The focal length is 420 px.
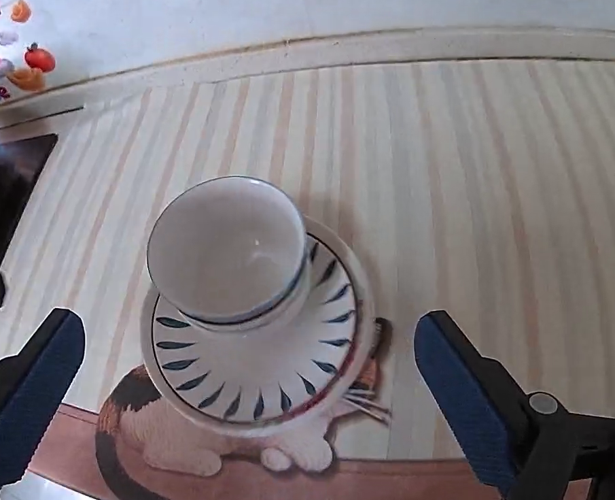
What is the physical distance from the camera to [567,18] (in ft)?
1.44

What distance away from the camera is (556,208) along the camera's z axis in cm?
39.6

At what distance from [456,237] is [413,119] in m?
0.17

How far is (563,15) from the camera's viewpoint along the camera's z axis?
436 mm

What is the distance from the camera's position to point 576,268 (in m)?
0.36

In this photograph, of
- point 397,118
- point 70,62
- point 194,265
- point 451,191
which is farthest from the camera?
point 70,62

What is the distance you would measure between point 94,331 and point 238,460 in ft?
0.71

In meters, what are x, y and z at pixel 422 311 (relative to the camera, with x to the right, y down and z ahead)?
(0.107, 0.058, 0.378)

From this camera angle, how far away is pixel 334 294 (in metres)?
0.37

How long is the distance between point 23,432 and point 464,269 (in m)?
0.38

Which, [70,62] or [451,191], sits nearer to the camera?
[451,191]

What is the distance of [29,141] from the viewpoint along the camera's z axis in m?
0.61

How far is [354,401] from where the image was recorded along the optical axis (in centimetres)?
35.1

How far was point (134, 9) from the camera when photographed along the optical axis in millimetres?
473

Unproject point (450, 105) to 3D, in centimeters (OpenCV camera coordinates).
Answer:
(18.3, -17.3, 48.3)

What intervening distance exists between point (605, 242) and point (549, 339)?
129mm

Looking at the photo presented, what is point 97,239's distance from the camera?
478mm

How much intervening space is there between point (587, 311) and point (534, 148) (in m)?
0.20

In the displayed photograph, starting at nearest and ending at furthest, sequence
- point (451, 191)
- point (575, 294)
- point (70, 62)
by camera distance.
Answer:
point (575, 294)
point (451, 191)
point (70, 62)

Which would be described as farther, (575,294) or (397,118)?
(397,118)

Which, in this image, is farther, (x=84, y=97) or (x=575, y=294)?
(x=84, y=97)

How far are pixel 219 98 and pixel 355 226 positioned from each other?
0.29 m

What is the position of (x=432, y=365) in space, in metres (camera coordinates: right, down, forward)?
(0.036, 0.033, 0.113)
